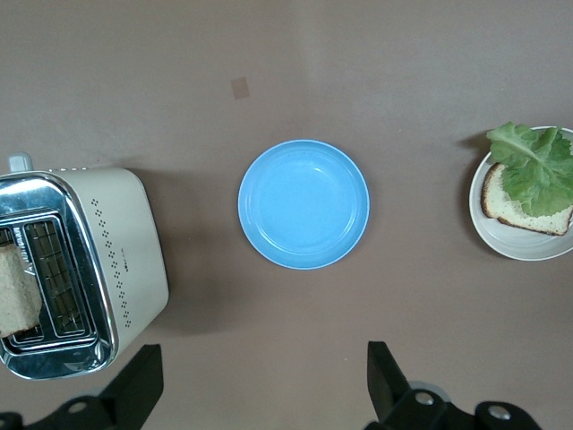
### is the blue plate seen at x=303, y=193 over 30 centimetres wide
no

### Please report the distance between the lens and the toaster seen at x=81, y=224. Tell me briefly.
The camera is 38.7 centimetres from the toaster seen at x=81, y=224.

